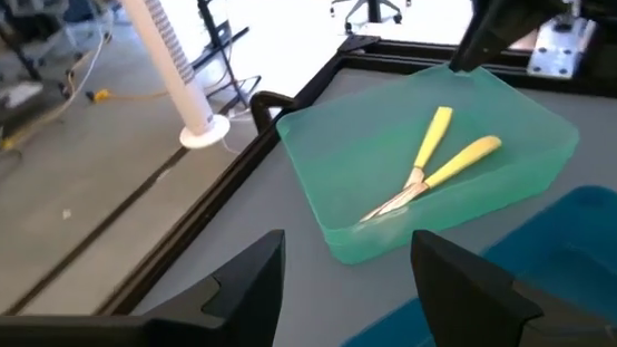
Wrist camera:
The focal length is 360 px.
[request] Am I, at my fingertips, closer than 500 mm to the yellow handle @ x=482, y=147?
A) Yes
B) No
[reply] A) Yes
[request] In a straight line, how far is the blue tray @ x=586, y=250 from the fingertips?
A) 171 mm
B) 296 mm
[reply] B) 296 mm
